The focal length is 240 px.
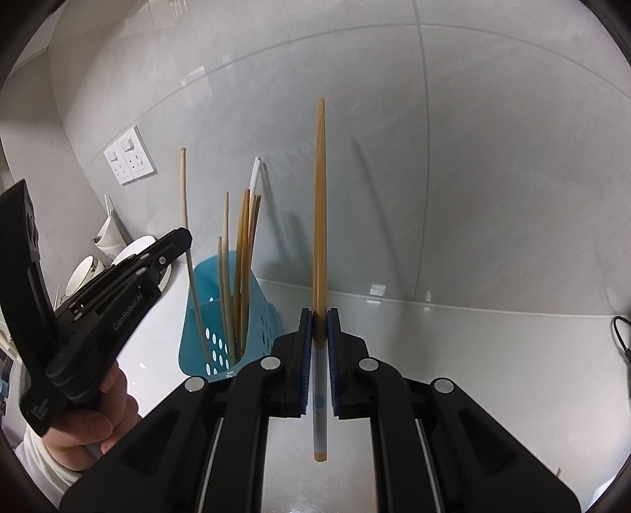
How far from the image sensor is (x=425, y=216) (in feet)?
0.759

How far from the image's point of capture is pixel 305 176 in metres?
0.246

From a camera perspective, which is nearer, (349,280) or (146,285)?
(146,285)

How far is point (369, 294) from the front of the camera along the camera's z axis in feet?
1.172

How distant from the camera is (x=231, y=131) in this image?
22.7 cm

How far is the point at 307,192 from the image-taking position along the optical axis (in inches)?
10.25

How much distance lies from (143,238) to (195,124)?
1.335 feet

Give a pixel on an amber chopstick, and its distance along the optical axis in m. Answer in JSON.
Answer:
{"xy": [319, 205], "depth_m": 0.138}

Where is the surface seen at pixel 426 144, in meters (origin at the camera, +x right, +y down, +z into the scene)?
(0.090, -0.096, 0.178)

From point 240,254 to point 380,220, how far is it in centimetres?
15.0

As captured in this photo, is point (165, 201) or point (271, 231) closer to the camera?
point (271, 231)

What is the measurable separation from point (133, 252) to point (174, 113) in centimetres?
43.0

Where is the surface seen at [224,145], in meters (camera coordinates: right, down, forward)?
(-0.111, -0.129, 0.243)

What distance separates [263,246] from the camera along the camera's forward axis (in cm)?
35.7

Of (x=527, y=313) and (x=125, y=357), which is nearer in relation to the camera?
(x=527, y=313)

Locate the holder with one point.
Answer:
[209,339]

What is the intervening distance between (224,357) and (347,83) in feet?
1.095

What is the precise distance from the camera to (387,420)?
0.164ft

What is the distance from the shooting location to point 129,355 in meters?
0.354
